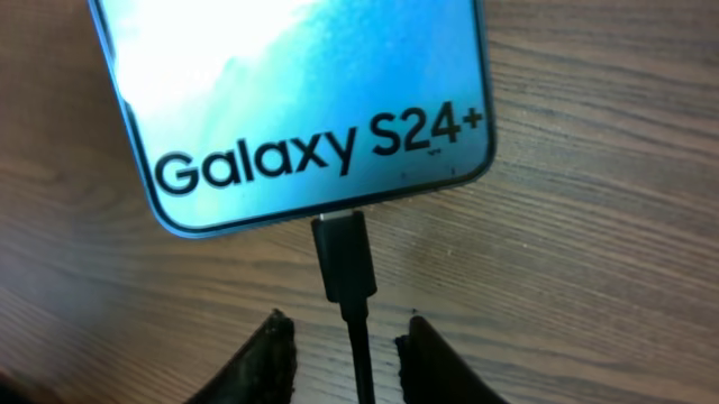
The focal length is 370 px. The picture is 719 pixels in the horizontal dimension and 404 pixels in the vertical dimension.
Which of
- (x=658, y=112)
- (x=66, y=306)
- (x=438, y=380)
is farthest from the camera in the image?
(x=66, y=306)

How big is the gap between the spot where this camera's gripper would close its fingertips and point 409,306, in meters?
0.14

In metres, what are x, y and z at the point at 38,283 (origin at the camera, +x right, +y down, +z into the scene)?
(-0.282, 0.074, 0.321)

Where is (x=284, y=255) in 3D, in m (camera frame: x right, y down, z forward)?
(-0.049, 0.038, 0.252)

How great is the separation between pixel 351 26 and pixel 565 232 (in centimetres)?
18.5

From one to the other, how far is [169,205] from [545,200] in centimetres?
19.7

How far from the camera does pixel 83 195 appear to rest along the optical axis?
306mm

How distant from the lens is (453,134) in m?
0.08

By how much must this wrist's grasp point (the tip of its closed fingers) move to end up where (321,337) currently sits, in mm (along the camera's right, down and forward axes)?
(-23, 57, 149)

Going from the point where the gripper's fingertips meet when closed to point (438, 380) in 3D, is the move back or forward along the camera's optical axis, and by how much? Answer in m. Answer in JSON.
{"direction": "back", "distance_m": 0.030}

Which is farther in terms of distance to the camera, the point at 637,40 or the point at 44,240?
the point at 44,240

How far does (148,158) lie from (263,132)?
2.3 centimetres

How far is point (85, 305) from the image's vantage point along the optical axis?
305mm

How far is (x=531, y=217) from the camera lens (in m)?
0.21

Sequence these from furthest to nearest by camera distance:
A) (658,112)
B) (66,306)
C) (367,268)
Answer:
(66,306) > (658,112) > (367,268)

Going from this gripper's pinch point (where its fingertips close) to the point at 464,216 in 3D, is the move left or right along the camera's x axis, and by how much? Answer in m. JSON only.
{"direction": "right", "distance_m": 0.065}

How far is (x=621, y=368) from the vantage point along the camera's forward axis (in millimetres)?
195

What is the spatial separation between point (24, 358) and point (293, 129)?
413mm

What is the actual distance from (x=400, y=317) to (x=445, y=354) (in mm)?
164

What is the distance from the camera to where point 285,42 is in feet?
0.23

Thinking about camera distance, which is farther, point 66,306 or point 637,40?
point 66,306

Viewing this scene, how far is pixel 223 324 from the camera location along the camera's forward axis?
0.873ft

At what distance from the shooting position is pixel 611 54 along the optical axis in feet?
0.65

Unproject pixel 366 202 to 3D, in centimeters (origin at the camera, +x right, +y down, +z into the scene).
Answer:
(0.2, 0.0, 7.9)

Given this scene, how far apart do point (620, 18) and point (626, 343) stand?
6.95 inches

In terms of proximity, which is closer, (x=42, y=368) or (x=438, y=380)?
(x=438, y=380)

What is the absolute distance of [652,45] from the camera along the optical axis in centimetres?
19.2
